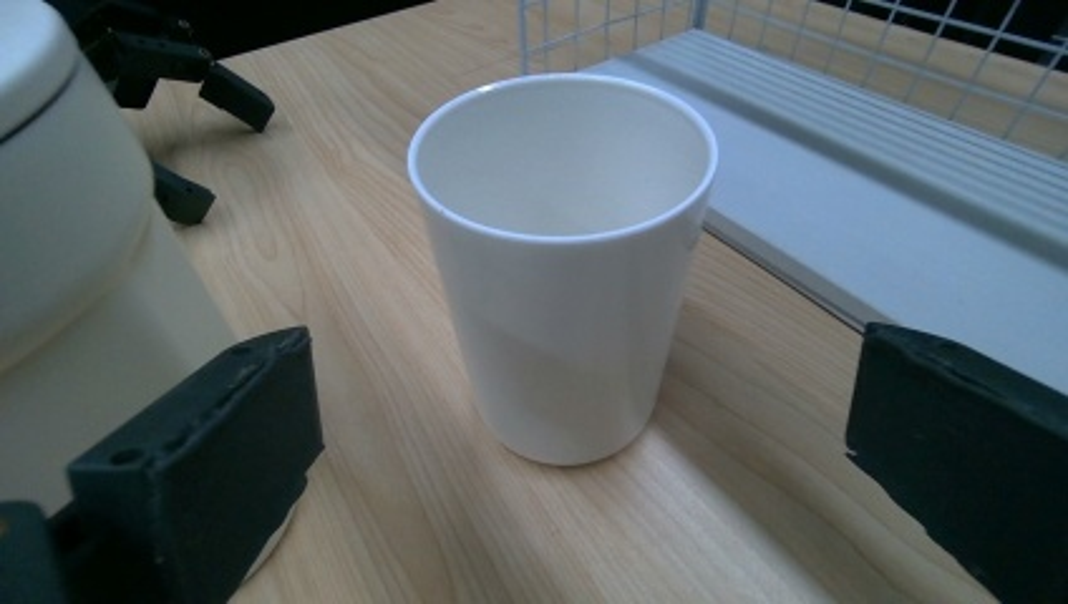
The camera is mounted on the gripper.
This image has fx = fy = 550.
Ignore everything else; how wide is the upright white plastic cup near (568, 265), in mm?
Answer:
Probably around 63 mm.
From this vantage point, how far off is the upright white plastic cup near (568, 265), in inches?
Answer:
4.4 in or so.
